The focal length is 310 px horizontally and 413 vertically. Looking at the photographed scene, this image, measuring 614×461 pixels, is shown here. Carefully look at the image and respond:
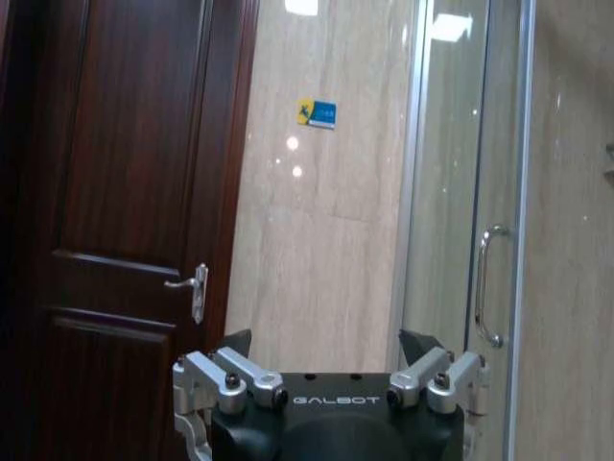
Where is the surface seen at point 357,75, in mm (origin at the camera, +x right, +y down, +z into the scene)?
(154, -393, 1008)

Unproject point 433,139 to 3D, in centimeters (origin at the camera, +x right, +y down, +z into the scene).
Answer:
(38.6, -22.8, 97.1)

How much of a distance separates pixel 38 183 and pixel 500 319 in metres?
1.368

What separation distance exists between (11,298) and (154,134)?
61.0 centimetres

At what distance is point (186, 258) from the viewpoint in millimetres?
1048

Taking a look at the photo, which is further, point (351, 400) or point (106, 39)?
point (106, 39)

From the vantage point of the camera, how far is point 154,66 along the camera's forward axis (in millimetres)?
1085

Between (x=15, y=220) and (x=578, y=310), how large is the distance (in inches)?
72.37

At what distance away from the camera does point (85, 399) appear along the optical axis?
39.92 inches

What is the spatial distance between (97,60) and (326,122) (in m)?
0.824

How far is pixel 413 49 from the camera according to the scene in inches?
39.64

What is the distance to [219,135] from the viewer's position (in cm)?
107.7

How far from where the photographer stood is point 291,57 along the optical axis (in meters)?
1.004

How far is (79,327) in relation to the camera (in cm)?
102.4

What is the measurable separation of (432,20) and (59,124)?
127.2cm

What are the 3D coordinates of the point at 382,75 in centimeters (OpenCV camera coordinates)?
(23.6, -39.5, 101.1)

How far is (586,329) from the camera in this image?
3.210 feet

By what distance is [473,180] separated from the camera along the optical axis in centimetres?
60.7

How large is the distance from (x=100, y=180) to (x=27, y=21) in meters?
0.434

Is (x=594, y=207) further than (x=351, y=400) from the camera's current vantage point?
Yes
